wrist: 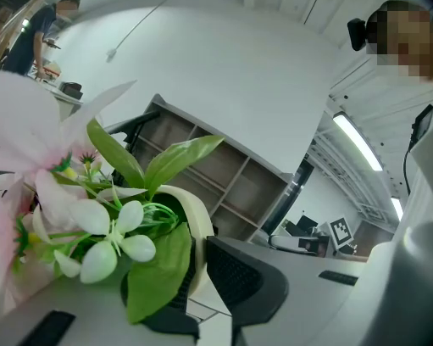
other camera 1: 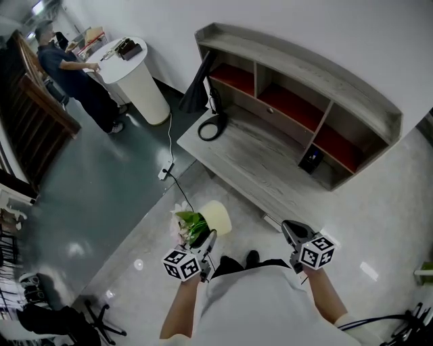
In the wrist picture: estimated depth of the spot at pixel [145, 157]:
76.9cm.
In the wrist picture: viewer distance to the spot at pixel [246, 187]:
77.4cm.
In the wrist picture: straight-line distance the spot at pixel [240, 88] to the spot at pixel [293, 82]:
42.1cm.
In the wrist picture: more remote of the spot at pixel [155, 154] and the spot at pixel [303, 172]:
The spot at pixel [303, 172].
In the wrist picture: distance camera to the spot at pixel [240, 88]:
77.6cm.
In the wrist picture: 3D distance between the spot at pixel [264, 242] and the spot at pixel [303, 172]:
227.6cm.
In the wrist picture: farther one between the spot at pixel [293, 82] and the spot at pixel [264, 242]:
The spot at pixel [264, 242].
